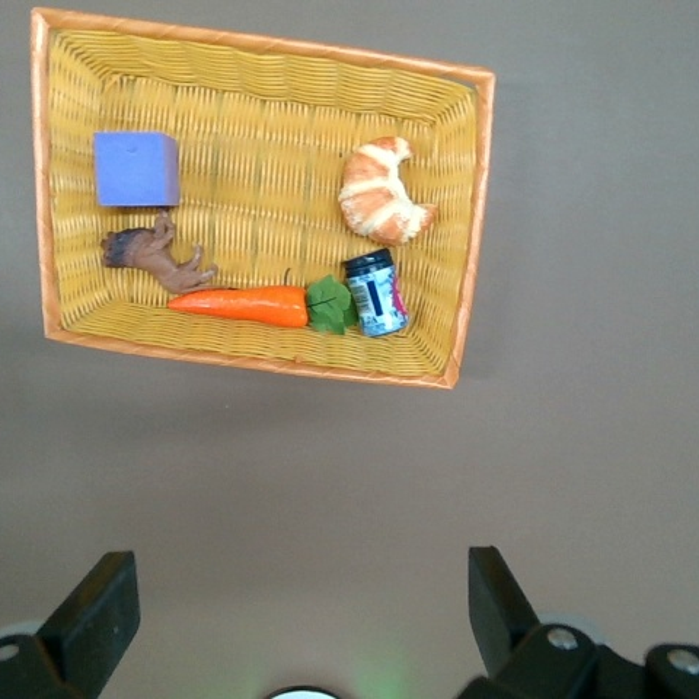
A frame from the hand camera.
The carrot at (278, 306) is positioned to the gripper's left.
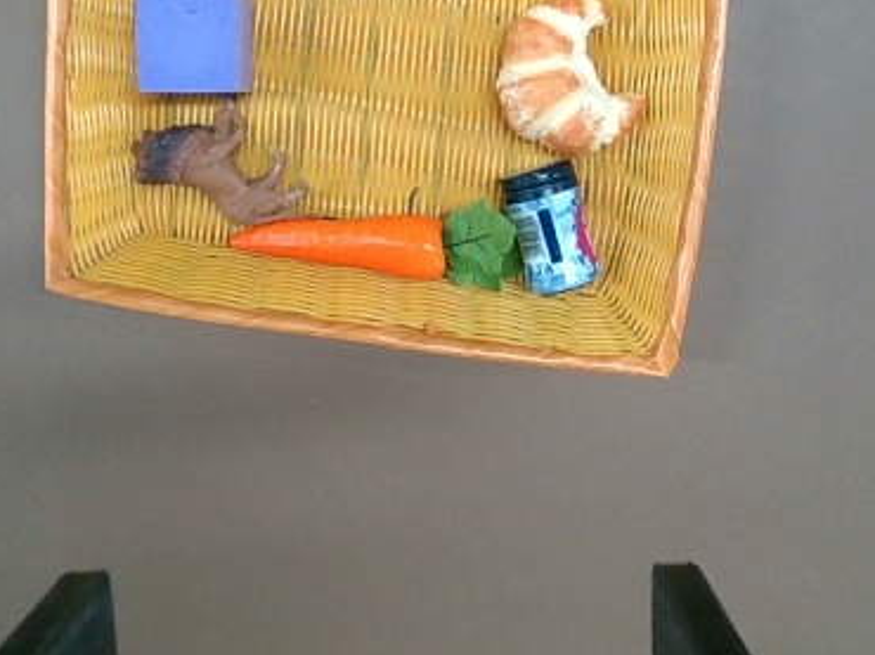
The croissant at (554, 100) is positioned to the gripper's right.
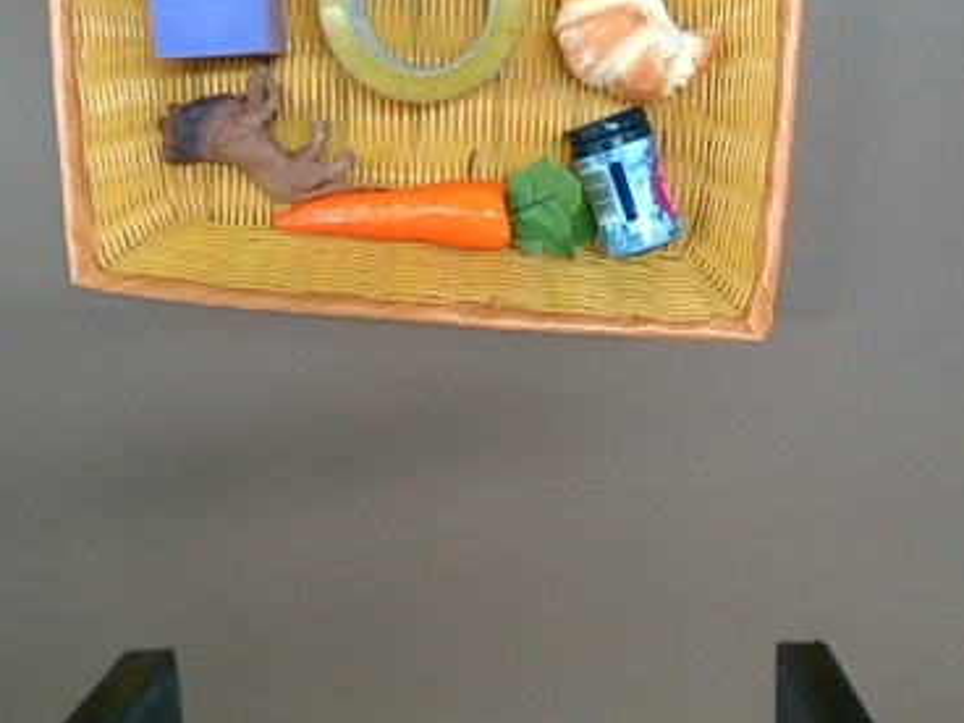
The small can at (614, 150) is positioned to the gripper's right.
